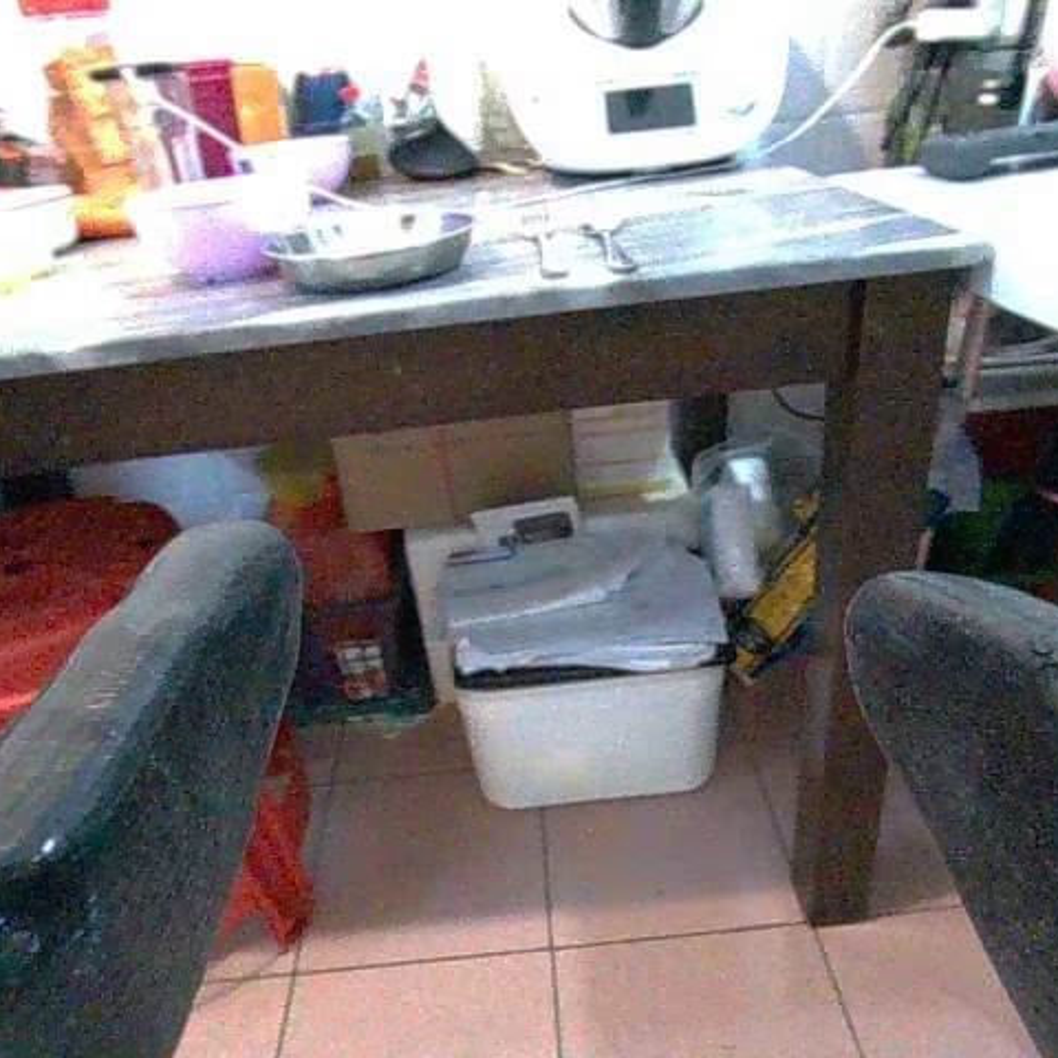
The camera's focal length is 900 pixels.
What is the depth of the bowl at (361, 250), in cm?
60.8
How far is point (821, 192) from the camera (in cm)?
76.8
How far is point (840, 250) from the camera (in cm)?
57.6
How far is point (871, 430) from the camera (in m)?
0.665
